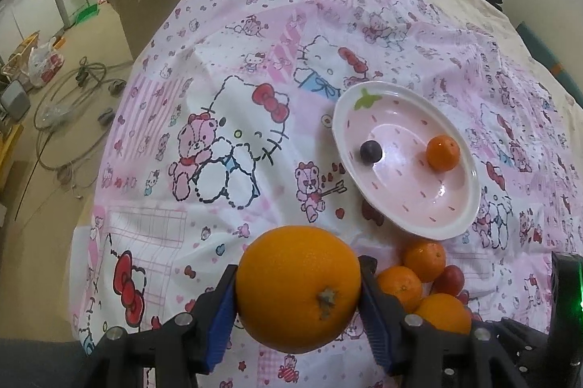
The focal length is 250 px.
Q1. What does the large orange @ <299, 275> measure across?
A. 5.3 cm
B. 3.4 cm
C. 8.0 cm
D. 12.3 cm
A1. A

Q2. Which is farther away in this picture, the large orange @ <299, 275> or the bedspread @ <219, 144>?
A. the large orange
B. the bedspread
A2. B

